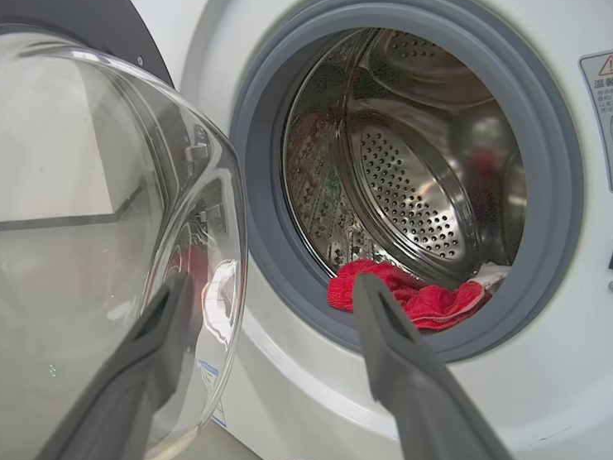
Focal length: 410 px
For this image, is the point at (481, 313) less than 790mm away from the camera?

Yes

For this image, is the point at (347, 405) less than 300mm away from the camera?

No

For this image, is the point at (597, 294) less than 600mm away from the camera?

Yes

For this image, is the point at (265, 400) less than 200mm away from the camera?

No

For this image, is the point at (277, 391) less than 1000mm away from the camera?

Yes

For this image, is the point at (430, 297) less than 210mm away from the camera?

No

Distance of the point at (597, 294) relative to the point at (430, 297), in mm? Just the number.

158

